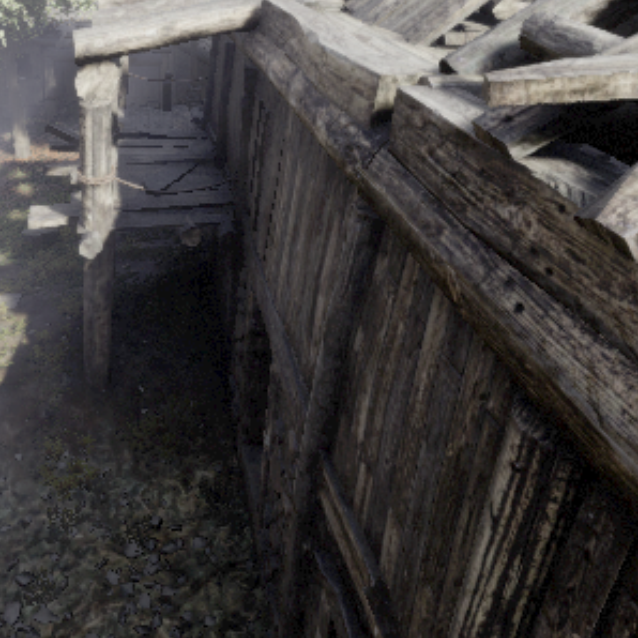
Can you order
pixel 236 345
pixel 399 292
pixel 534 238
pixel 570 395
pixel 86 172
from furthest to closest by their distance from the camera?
1. pixel 236 345
2. pixel 86 172
3. pixel 399 292
4. pixel 534 238
5. pixel 570 395

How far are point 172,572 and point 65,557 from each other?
1.40 metres

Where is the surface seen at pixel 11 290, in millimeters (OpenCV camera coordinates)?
(-5829, -567, 12476)

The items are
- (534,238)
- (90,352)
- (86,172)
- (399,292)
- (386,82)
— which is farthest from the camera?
(90,352)

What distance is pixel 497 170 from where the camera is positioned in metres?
3.08

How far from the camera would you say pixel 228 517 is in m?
9.91

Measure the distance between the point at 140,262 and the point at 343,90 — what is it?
31.9ft

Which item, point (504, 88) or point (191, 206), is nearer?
point (504, 88)

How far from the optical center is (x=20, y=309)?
39.5 ft

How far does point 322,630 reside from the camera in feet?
18.7

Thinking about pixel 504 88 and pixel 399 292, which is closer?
pixel 504 88

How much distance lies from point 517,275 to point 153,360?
8.98 meters

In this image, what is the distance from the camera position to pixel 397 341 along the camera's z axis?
430 cm

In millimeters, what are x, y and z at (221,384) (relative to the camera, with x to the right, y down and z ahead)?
(-1602, 1002, 11080)

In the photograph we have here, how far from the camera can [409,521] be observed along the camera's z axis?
4187mm

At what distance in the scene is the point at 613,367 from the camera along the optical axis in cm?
241

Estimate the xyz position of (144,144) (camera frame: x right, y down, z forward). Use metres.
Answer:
(-3.33, -3.33, 12.47)

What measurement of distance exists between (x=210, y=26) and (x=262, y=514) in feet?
19.4

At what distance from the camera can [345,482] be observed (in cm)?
525

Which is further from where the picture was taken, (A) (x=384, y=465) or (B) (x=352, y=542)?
(B) (x=352, y=542)

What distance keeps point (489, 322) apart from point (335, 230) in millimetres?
2678

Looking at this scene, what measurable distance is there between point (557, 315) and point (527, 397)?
1.41 feet

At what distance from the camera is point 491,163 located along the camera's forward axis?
3.13 metres
